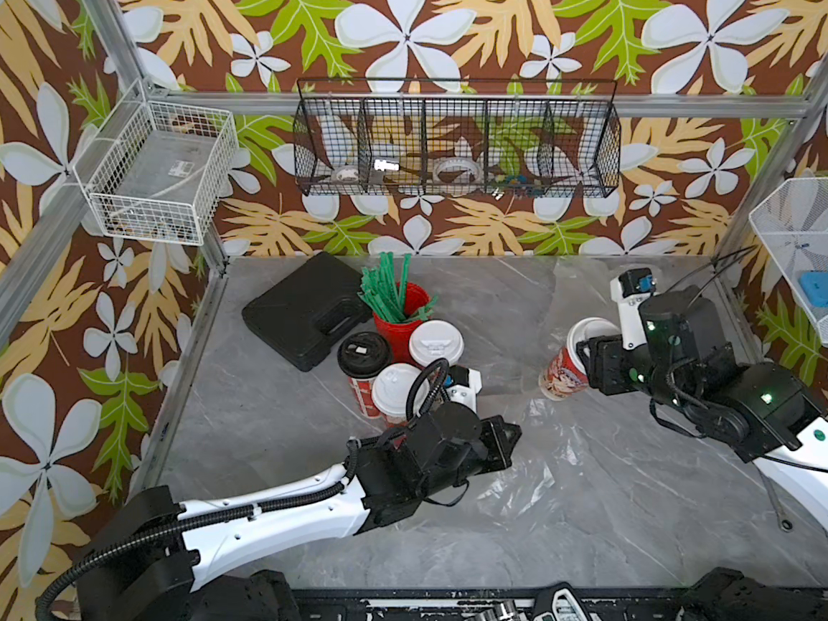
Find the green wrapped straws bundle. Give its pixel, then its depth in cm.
(384, 285), 96.2 cm
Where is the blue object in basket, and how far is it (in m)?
(823, 286), 0.822 m
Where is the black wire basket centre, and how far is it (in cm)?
(388, 137), 101.1 cm
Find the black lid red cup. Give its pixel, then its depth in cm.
(362, 353), 84.9 cm
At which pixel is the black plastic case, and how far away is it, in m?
(308, 309), 1.073 m
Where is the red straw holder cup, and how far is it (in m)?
(394, 337), 0.878 m
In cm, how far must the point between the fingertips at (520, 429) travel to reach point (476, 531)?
15.6
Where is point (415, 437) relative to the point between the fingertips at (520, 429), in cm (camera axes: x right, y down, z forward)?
-14.4, -3.2, -18.0
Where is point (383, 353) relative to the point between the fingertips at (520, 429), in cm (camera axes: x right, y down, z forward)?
-20.9, -10.5, 8.5
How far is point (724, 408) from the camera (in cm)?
47.3
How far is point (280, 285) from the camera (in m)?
1.112
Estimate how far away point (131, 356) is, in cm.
93.0
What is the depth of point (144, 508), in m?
0.441
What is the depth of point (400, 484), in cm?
59.0
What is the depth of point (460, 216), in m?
1.182
